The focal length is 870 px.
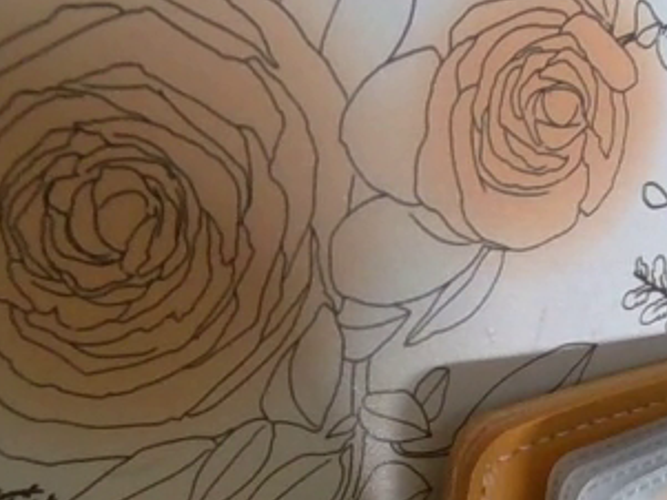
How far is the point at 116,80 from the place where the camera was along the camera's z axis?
0.224 ft

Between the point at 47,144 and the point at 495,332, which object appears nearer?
the point at 47,144

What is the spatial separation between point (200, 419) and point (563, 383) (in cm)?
4.3

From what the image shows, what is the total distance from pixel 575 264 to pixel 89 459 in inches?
2.13

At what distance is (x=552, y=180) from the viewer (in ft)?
0.29

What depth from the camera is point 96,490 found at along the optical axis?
7.6 centimetres

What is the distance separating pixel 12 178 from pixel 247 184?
0.02m

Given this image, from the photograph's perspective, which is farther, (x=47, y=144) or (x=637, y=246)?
(x=637, y=246)

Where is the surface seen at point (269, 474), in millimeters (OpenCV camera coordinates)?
(-6, 22, 83)

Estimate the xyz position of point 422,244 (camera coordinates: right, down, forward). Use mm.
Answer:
(9, 0, 85)

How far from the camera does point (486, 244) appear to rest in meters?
0.09

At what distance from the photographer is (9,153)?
66 millimetres

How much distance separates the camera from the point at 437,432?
0.09 m

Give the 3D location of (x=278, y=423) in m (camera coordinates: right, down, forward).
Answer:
(-0.005, 0.017, 0.082)

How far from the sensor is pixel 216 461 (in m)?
0.08

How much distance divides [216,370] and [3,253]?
0.02 meters

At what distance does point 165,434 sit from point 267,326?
13 millimetres

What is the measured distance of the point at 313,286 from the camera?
8.0 centimetres

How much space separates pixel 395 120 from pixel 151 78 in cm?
2.3

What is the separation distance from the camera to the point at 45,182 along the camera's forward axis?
0.07 m
